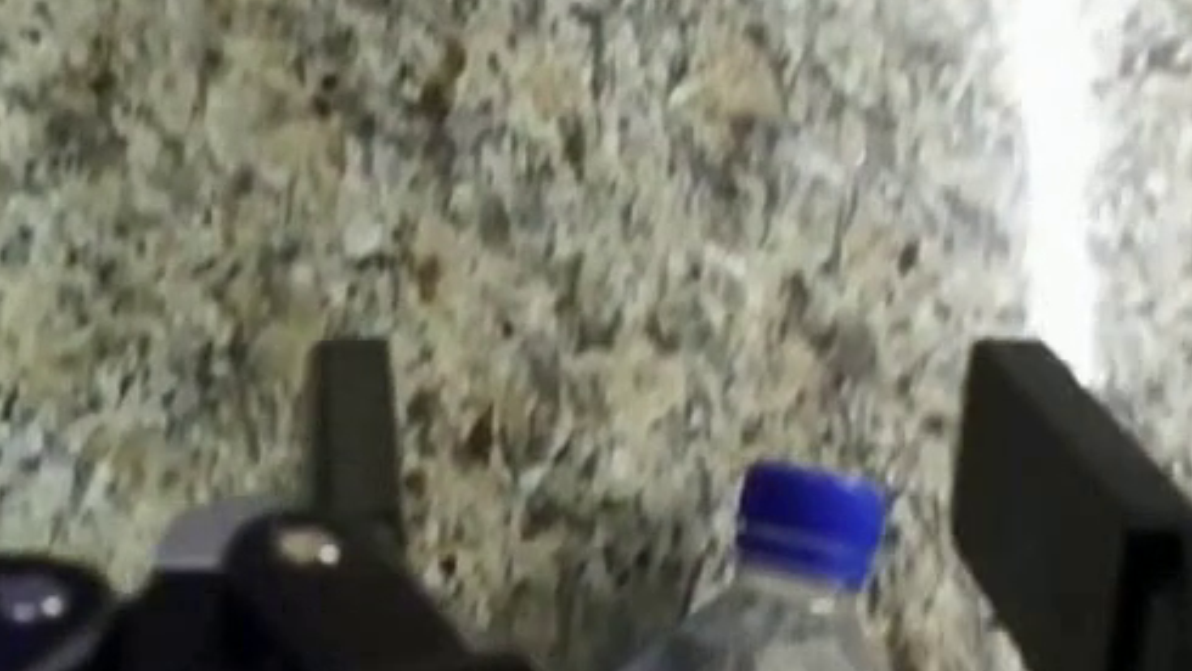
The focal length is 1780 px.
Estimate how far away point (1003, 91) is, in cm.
45.0
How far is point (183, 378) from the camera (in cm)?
38.6
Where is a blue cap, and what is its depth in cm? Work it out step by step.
Pixel: (808, 509)
Opposite edges: (737, 499), (881, 541)
Apparent span = √((881 - 737)² + (541 - 499)²) = 150 px
True span ≈ 3.1 cm
Distance = focal length · true span / apparent span = 1780 · 3.1 / 150 = 36.8 cm
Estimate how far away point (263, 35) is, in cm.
39.5
